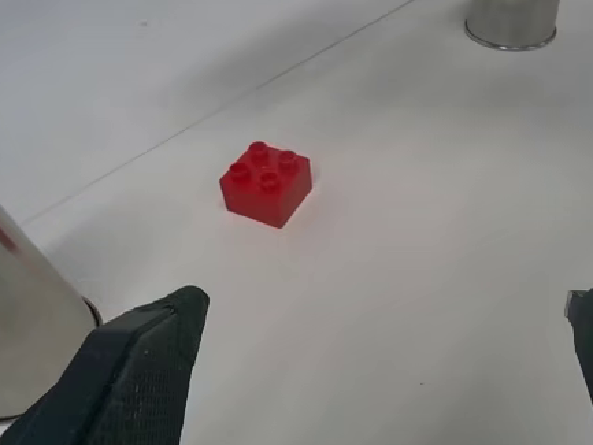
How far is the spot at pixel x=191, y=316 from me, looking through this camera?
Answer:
97 mm.
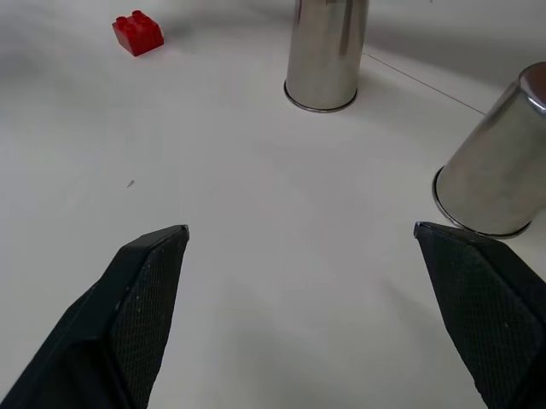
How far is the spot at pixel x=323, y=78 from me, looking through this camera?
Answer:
259 mm.
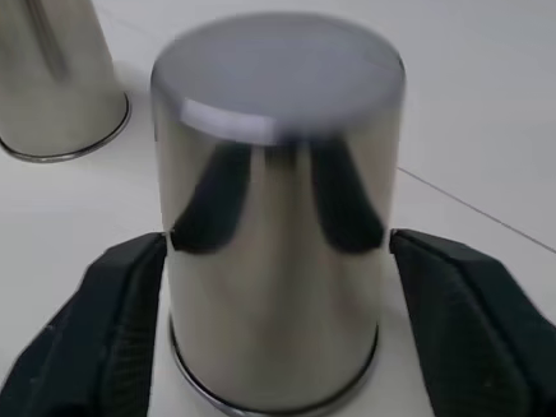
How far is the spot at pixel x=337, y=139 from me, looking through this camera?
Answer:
88 mm.
